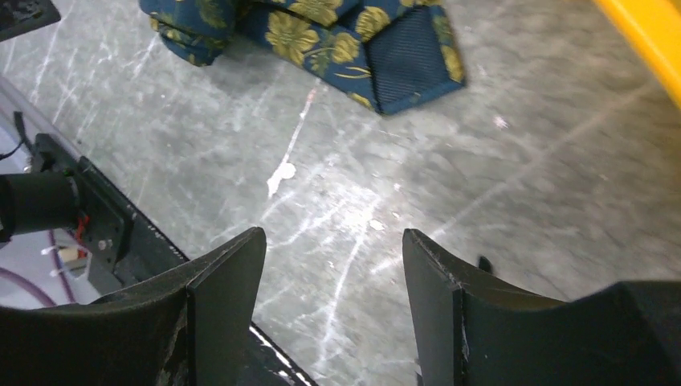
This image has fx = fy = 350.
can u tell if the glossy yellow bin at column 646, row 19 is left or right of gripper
right
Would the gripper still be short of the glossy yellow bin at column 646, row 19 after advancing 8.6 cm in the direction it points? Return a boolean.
false
